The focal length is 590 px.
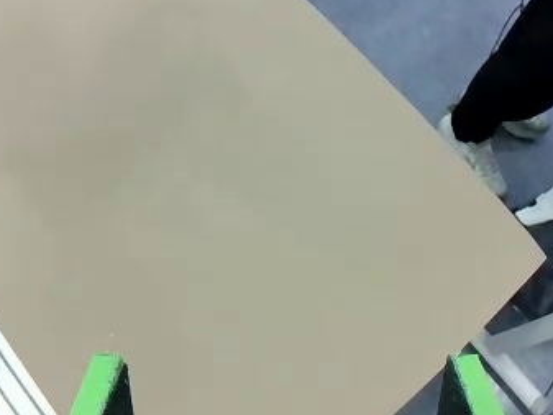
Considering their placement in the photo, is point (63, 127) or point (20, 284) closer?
point (20, 284)

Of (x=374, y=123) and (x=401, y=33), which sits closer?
(x=374, y=123)

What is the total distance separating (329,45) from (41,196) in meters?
0.442

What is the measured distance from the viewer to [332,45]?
824 mm

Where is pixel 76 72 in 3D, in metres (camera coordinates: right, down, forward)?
(-0.269, -0.182, 0.757)

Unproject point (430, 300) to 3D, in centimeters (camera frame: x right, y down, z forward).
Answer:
(18.8, 11.3, 70.3)

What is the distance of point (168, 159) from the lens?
727 mm

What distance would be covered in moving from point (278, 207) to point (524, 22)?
82.6 cm

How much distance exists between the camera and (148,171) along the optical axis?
720 millimetres

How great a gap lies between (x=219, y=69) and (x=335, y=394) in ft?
1.454

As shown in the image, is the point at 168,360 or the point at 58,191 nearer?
the point at 168,360

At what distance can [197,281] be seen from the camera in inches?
26.70

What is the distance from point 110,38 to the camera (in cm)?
78.2

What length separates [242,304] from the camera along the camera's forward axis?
67.5 centimetres

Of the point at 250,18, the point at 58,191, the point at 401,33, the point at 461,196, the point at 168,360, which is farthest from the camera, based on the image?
the point at 401,33

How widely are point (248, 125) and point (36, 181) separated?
27.8cm

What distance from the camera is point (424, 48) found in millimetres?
1964

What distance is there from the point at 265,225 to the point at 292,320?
119 millimetres

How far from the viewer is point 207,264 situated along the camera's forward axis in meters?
0.687

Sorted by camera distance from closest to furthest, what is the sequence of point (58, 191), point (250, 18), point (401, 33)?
1. point (58, 191)
2. point (250, 18)
3. point (401, 33)

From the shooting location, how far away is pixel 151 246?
0.687 meters

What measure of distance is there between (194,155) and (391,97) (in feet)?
0.930

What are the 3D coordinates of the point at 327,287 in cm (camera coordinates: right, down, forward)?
(6.0, 9.4, 69.3)
